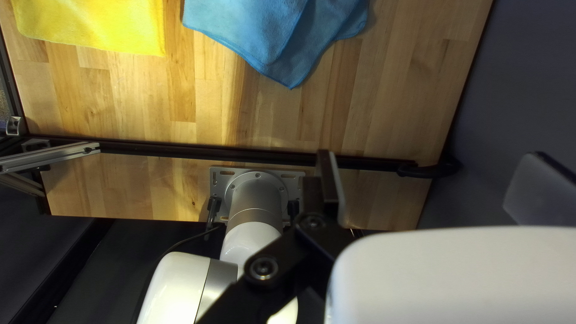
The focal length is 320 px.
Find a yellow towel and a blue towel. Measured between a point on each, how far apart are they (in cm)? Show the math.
Yellow towel: pixel (111, 25), depth ≈ 48.9 cm
Blue towel: pixel (279, 33), depth ≈ 49.3 cm
Difference in the image plane ≈ 25.9 cm
Depth difference = 49.3 − 48.9 = 0.4 cm
Straight-line distance = √(difference in the image plane² + depth difference²) = √(25.9² + 0.4²) = 25.9 cm
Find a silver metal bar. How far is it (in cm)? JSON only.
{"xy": [22, 161], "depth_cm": 47.9}
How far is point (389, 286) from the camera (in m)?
0.066
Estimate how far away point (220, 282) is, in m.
0.361
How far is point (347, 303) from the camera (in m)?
0.065
